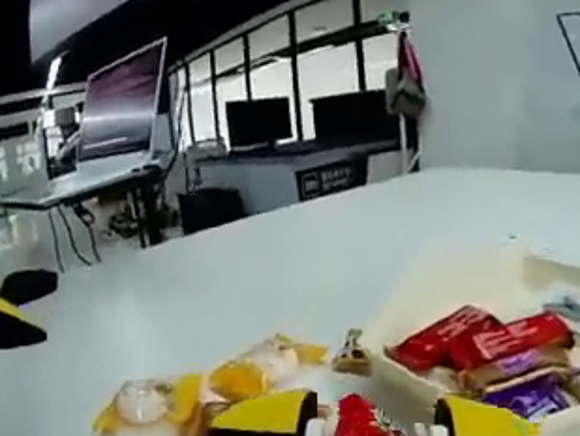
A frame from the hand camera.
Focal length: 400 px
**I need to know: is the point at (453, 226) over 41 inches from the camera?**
nope

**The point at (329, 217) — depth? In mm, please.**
I'd estimate 706 millimetres.

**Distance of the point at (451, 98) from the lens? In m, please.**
The camera is 2.488 metres from the point at (451, 98).

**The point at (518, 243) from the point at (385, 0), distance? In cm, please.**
Roughly 369.1 centimetres in a straight line.

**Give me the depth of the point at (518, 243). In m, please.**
I'd estimate 0.439 metres.

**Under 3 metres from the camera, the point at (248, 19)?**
nope

